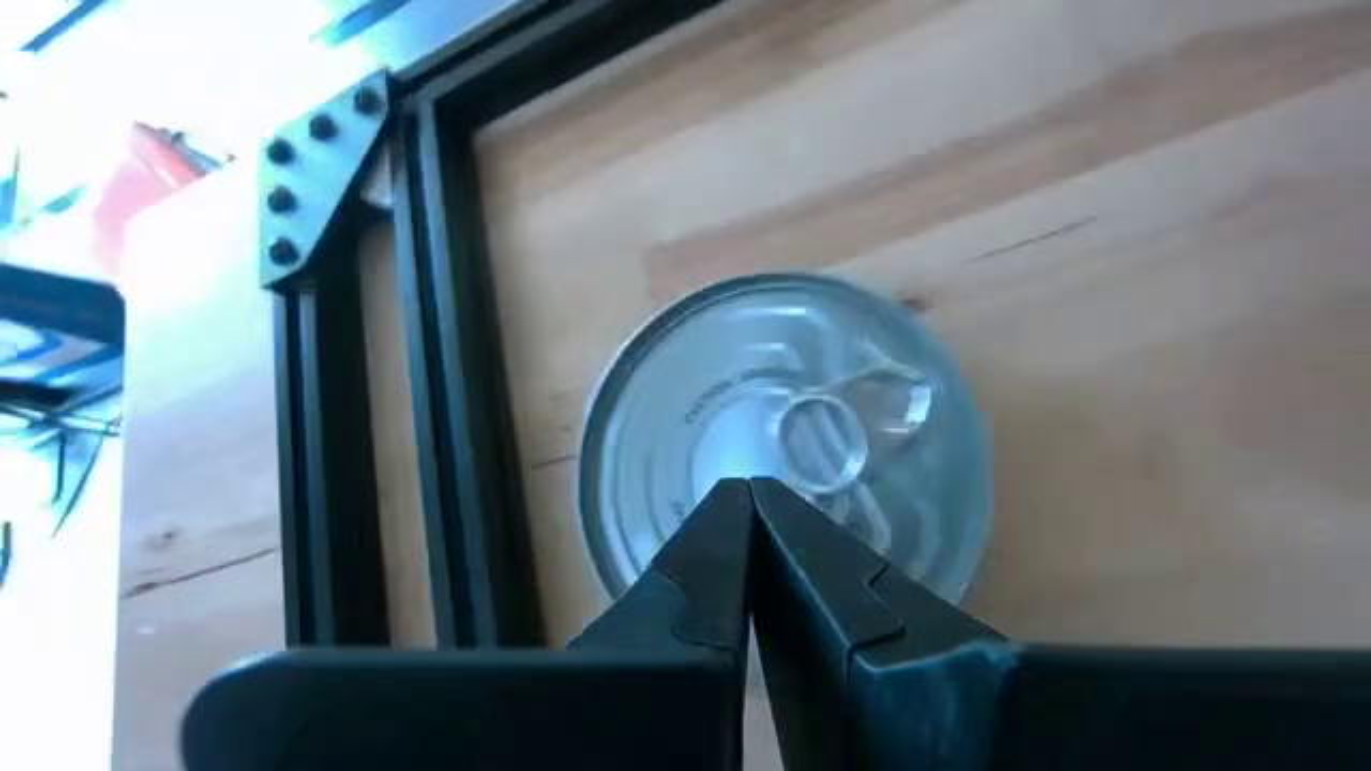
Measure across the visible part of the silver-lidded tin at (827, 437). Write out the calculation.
Actual size ≈ 8.7 cm
Opposite edges: (586, 434), (987, 439)
Size in the image = √((987 - 586)² + (439 - 434)²) = 401 px
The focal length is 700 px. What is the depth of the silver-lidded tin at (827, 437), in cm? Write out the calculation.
Depth = focal length × actual size / size in the image = 700 × 8.7 / 401 = 15.2 cm
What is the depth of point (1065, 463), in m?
0.151
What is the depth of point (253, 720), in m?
0.035
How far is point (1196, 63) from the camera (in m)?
0.156
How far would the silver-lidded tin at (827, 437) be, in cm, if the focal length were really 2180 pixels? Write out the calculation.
Depth = focal length × actual size / size in the image = 2180 × 8.7 / 401 = 47.3 cm
